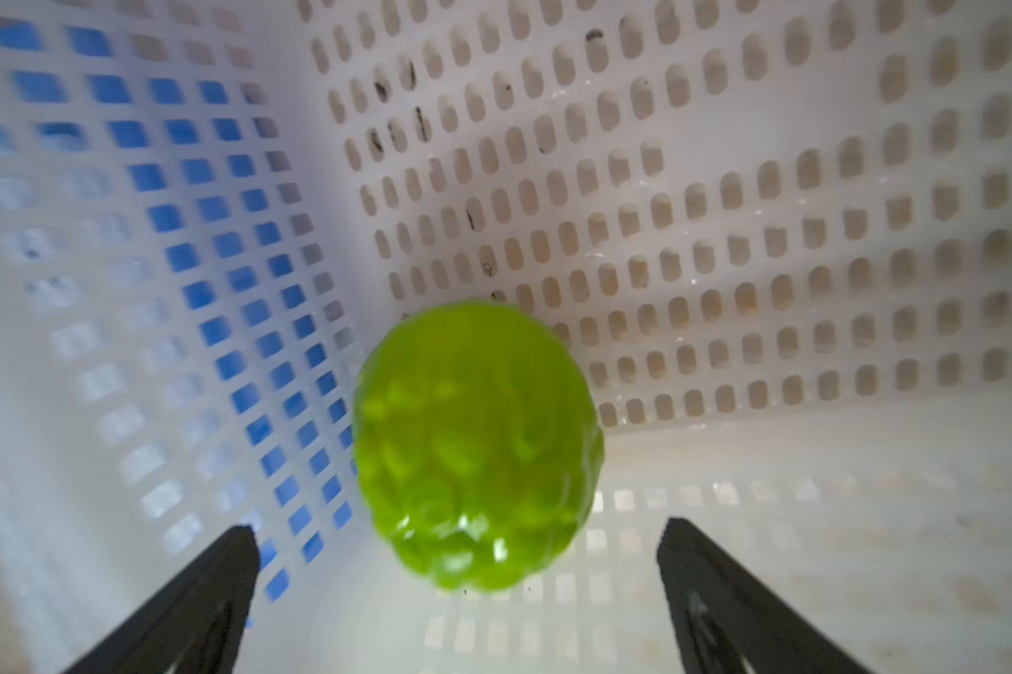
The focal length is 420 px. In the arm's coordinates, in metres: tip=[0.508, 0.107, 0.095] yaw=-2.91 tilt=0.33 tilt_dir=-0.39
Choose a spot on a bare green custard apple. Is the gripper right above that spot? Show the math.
Bare green custard apple: at (473, 447)
Where the gripper would land: (460, 531)
Error right in the image ≈ 0.003 m
Error up in the image ≈ 0.020 m
Image right, in the arm's axes = (cos(yaw), sin(yaw)) = (cos(-2.91), sin(-2.91)) = (-0.973, -0.230)
Image up, in the arm's axes = (-sin(yaw), cos(yaw)) = (0.230, -0.973)
Move = error right * image right + error up * image up = 0.003 * (-0.973, -0.230) + 0.020 * (0.230, -0.973) = (0.002, -0.020) m
Goal = tip + move = (0.508, 0.107) + (0.002, -0.020) = (0.510, 0.087) m
Length of the move = sqrt(0.002^2 + (-0.020)^2) = 0.02010 m
Lined up (within 0.02 m)? 0.02010 >= 0.02, so no
